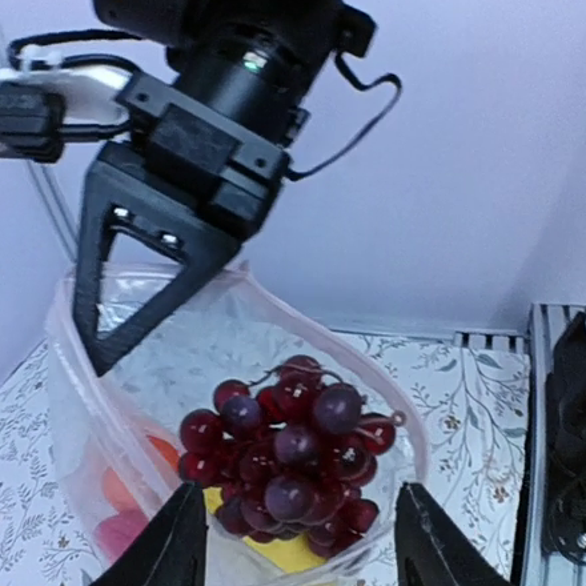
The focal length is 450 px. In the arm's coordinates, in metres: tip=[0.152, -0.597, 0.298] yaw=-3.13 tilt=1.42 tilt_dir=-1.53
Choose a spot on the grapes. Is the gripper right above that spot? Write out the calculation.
Grapes: pixel (284, 460)
Going straight down, the gripper lands: below the image
Error right in the image ~ -0.017 m
Error up in the image ~ 0.053 m
Image right, in the arm's axes = (cos(yaw), sin(yaw)) = (cos(-3.13), sin(-3.13)) = (-1.000, -0.012)
Image up, in the arm's axes = (-sin(yaw), cos(yaw)) = (0.012, -1.000)
Move = error right * image right + error up * image up = -0.017 * (-1.000, -0.012) + 0.053 * (0.012, -1.000) = (0.018, -0.053) m
Goal = tip + move = (0.152, -0.597) + (0.018, -0.053) = (0.170, -0.650) m
Distance to move = sqrt(0.018**2 + (-0.053)**2) = 0.056 m
Lined up (within 0.02 m)? 0.056 >= 0.02, so no
